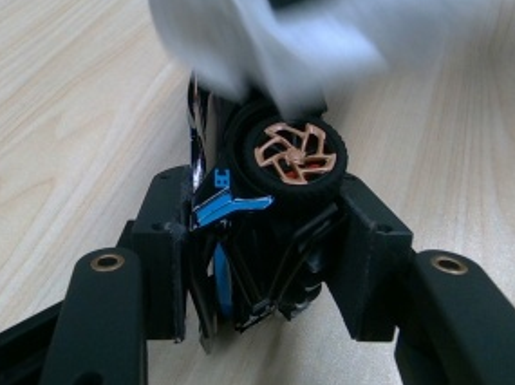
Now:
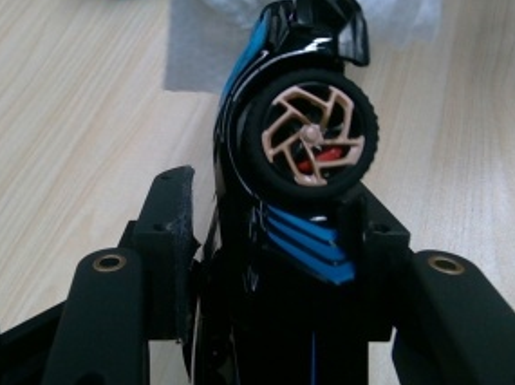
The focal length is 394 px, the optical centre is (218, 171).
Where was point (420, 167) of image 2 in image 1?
[419, 108]
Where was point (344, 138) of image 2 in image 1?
moved
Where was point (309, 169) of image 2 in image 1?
moved
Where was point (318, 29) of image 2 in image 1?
moved
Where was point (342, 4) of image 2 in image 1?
moved
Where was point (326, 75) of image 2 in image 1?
on the gripper
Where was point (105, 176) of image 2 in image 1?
[83, 84]
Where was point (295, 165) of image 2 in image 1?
moved
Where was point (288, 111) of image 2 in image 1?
moved
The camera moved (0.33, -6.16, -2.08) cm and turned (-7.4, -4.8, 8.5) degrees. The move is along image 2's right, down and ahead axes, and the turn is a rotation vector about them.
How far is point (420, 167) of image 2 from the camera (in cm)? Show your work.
Match in image 1: (419, 108)
Lens distortion: small
Corrected for the turn = (419, 108) rotated by (7.4, 4.8, -8.5) degrees = (454, 16)
Disparity in y = 16 - 167 = -151 px
Pixels from centre = 16 - 171 = -155 px
Depth = (focal length * move down - pixels from centre * move ahead) / disparity = (394 * (-6.16) - (-155) * (-2.08)) / (-151) = (-2427.04 - 322.4) / (-151) = -2749.44 / (-151) = 18.2 cm
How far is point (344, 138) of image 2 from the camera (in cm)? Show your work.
Match in image 1: it moved, so can't triangulate
Estimated depth ~ 7.5 cm
